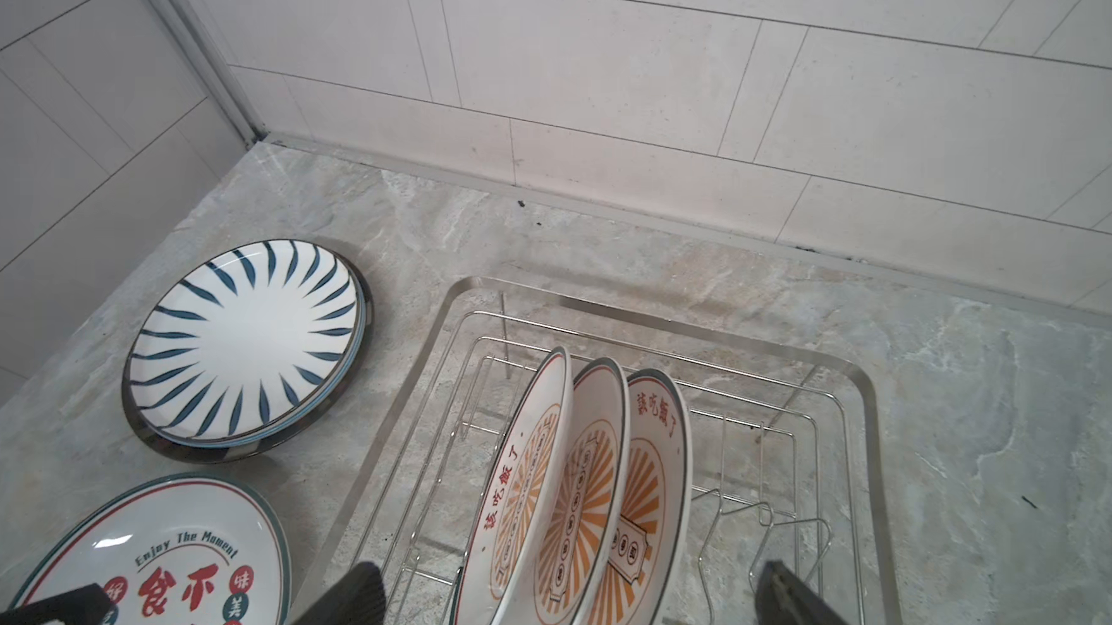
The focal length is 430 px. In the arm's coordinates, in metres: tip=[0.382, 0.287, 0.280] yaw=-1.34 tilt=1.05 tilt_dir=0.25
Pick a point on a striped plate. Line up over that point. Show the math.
Striped plate: at (253, 334)
Where the gripper would land: (572, 624)
Error right in the picture ~ -0.302 m
Error up in the picture ~ 0.214 m
Picture right, in the arm's axes = (cos(yaw), sin(yaw)) = (cos(-1.34), sin(-1.34)) = (0.229, -0.973)
Picture up, in the arm's axes = (-sin(yaw), cos(yaw)) = (0.973, 0.229)
Move = error right * picture right + error up * picture up = -0.302 * (0.229, -0.973) + 0.214 * (0.973, 0.229) = (0.139, 0.343) m
Goal = tip + move = (0.382, 0.287) + (0.139, 0.343) = (0.521, 0.630) m
Length of the move = sqrt(0.139**2 + 0.343**2) = 0.370 m
Lined up before the move (within 0.02 m)? 0.370 >= 0.02, so no
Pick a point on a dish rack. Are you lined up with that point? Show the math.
Dish rack: at (789, 479)
Where the gripper would land: (572, 624)
Error right in the picture ~ 0.186 m
Error up in the picture ~ 0.100 m
Picture right, in the arm's axes = (cos(yaw), sin(yaw)) = (cos(-1.34), sin(-1.34)) = (0.229, -0.973)
Picture up, in the arm's axes = (-sin(yaw), cos(yaw)) = (0.973, 0.229)
Move = error right * picture right + error up * picture up = 0.186 * (0.229, -0.973) + 0.100 * (0.973, 0.229) = (0.140, -0.158) m
Goal = tip + move = (0.382, 0.287) + (0.140, -0.158) = (0.522, 0.129) m
Length of the move = sqrt(0.140**2 + (-0.158)**2) = 0.211 m
Lined up (within 0.02 m)? 0.211 >= 0.02, so no
